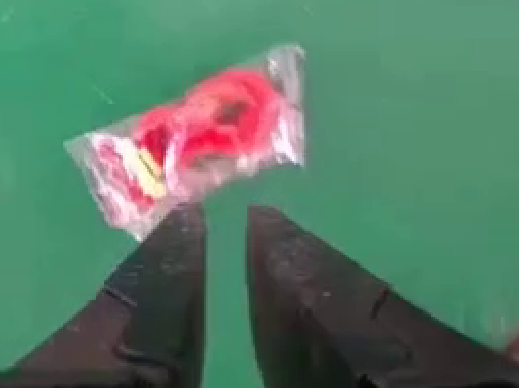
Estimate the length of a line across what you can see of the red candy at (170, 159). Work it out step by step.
Actual size ≈ 7.2 cm
Opposite edges: (92, 195), (302, 99)
Apparent size = sqrt((302 - 92)^2 + (195 - 99)^2) = 231 px
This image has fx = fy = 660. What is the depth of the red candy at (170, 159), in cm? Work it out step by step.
Distance from the camera = focal length * actual size / apparent size = 660 * 7.2 / 231 = 20.6 cm
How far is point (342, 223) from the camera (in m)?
0.22
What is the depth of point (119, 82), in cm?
20.1
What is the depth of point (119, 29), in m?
0.20
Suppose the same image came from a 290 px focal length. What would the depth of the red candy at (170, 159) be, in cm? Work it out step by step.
Distance from the camera = focal length * actual size / apparent size = 290 * 7.2 / 231 = 9.0 cm
